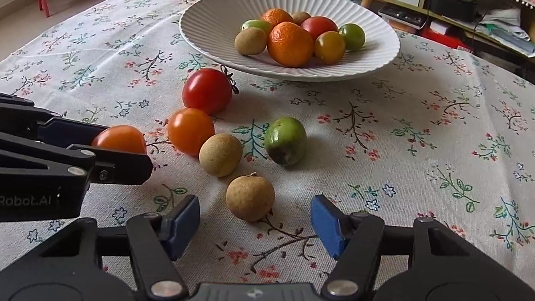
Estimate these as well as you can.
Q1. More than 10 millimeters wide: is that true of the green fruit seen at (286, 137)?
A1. yes

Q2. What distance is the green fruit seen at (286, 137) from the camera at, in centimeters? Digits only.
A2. 17.5

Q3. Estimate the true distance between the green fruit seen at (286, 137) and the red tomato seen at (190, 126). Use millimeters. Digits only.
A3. 59

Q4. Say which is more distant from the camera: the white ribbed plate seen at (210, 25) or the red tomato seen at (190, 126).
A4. white ribbed plate

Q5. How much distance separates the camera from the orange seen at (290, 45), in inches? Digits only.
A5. 9.4

